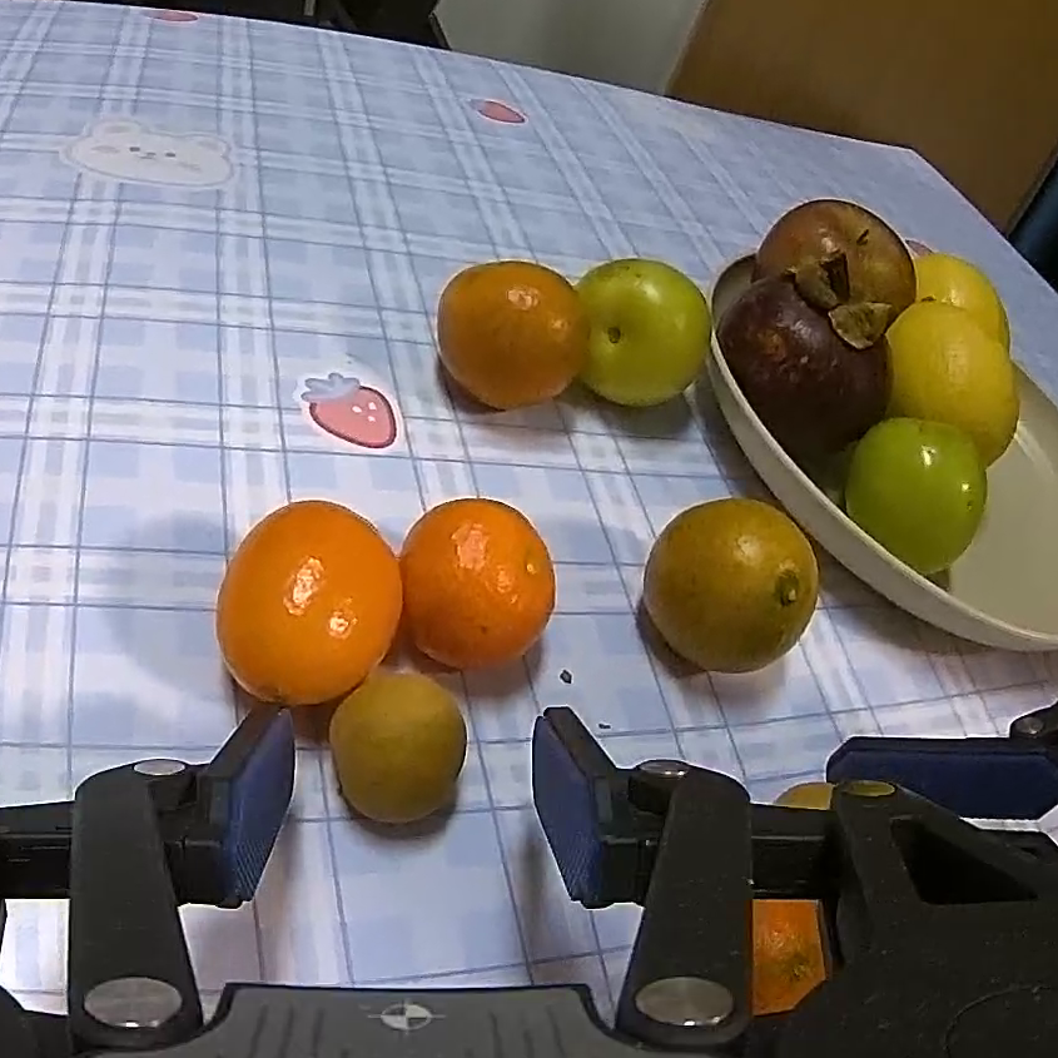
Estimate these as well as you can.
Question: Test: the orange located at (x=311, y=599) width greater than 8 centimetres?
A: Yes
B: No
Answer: B

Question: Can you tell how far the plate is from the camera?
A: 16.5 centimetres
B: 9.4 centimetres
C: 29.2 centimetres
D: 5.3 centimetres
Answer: C

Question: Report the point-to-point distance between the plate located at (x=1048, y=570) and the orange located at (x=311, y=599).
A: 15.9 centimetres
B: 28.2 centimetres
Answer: B

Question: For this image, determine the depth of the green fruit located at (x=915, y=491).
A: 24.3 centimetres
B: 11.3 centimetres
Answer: A

